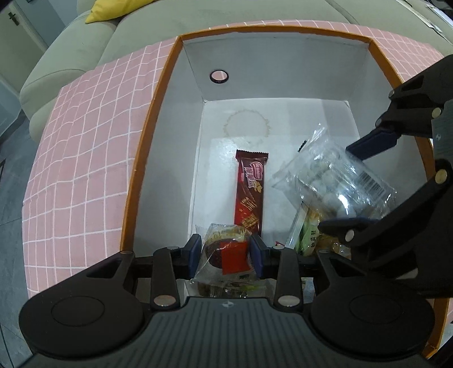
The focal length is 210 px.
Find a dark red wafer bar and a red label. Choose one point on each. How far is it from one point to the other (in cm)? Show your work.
Dark red wafer bar: pixel (250, 189), depth ≈ 21.0 cm
Red label: pixel (226, 251), depth ≈ 13.8 cm
Offset across the image ≈ 4.8 cm
Depth offset = 21.0 − 13.8 = 7.2 cm
Total distance = √(offset across the image² + depth offset²) = √(4.8² + 7.2²) = 8.7 cm
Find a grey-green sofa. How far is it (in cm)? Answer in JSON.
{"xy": [84, 51], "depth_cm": 42.6}
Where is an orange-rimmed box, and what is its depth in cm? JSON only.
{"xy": [147, 158], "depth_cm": 13.8}
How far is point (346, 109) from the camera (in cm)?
24.4
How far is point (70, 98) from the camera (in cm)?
36.1
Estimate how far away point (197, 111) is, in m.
0.252
